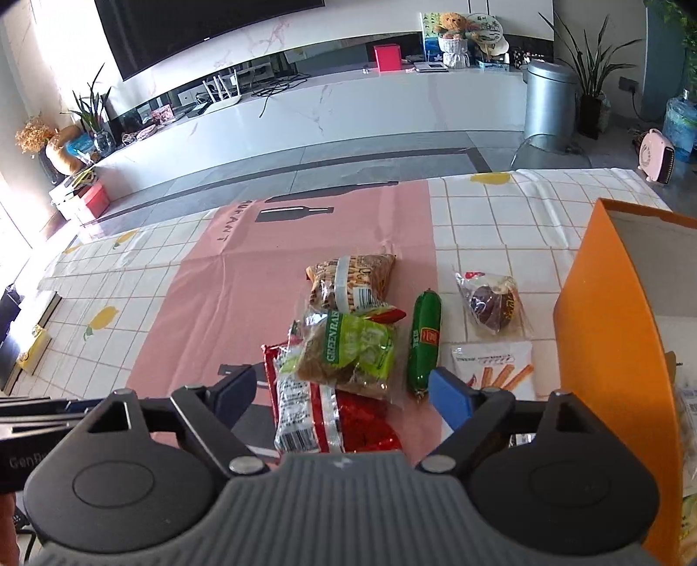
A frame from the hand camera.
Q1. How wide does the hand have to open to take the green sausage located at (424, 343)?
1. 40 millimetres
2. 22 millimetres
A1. 2

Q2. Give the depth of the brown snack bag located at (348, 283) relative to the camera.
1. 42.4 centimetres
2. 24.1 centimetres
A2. 2

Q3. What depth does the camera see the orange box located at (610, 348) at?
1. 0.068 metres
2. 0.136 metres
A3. 2

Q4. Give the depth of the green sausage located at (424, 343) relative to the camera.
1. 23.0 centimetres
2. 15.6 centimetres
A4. 1

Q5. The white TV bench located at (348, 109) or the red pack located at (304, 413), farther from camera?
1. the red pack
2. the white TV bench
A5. 2

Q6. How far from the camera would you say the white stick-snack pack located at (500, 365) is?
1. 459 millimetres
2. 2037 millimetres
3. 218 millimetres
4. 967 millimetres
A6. 3

